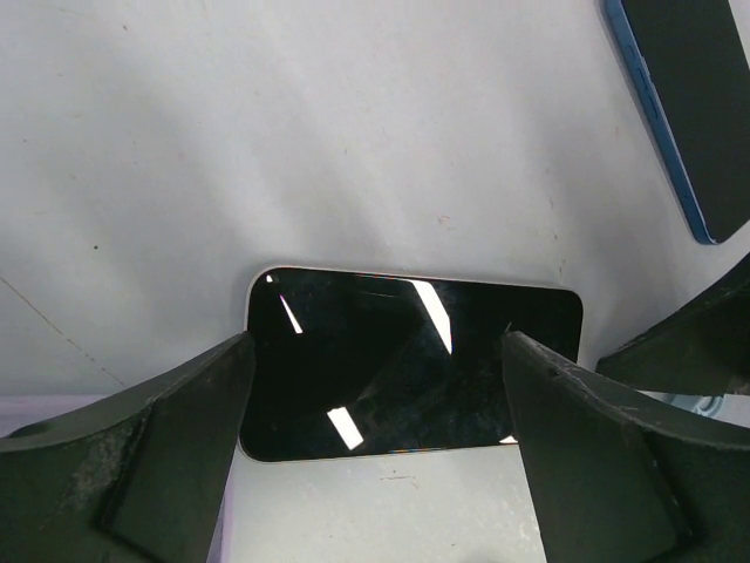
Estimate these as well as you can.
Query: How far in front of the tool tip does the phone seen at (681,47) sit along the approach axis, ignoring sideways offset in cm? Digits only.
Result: 15.3
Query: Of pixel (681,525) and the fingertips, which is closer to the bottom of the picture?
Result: pixel (681,525)
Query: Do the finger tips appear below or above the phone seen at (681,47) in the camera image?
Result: below
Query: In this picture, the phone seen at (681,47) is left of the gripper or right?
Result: right
